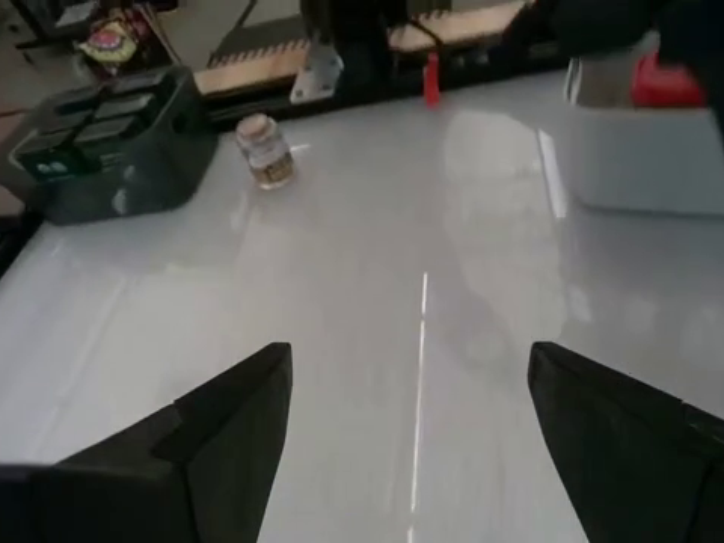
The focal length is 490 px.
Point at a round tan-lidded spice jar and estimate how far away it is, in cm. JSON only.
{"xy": [261, 141], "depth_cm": 42.6}
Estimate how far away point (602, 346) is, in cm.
27.4
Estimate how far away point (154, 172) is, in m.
0.445
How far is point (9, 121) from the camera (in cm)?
325.5
